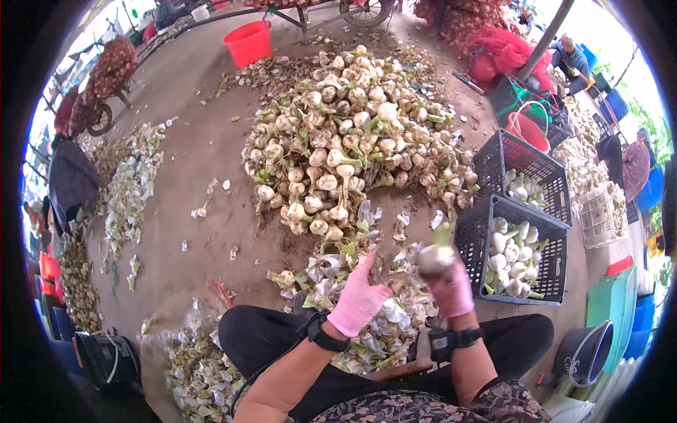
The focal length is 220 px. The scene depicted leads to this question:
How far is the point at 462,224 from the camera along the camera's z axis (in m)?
0.699

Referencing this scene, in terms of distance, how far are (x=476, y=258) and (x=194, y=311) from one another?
0.992m

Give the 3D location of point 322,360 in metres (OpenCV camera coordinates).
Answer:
(-0.040, 0.216, 0.251)

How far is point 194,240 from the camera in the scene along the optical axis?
695 mm

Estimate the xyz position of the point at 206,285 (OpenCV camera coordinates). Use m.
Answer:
(-0.524, 0.279, 0.622)

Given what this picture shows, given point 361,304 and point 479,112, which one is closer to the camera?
point 361,304

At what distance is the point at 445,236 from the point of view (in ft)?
2.339

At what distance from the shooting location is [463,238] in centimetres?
66.6

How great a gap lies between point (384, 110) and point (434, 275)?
1.622ft

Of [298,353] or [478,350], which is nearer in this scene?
[298,353]

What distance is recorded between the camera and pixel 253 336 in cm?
27.3

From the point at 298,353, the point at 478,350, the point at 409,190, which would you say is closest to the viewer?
the point at 298,353

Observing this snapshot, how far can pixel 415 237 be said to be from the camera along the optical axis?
2.374 ft

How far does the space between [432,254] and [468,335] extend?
17.1 cm

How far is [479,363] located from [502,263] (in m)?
0.386

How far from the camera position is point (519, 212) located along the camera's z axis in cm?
54.8

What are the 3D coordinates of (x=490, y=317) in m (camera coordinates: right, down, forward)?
(0.534, 0.416, 0.624)

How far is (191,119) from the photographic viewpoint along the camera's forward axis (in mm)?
895

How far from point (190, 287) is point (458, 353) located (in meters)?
0.876

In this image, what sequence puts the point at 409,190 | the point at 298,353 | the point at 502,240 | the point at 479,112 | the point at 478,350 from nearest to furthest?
the point at 298,353 < the point at 478,350 < the point at 502,240 < the point at 409,190 < the point at 479,112

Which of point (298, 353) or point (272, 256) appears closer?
point (298, 353)

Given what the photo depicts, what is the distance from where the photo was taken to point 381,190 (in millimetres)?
782

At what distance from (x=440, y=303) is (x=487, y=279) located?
1.162 ft
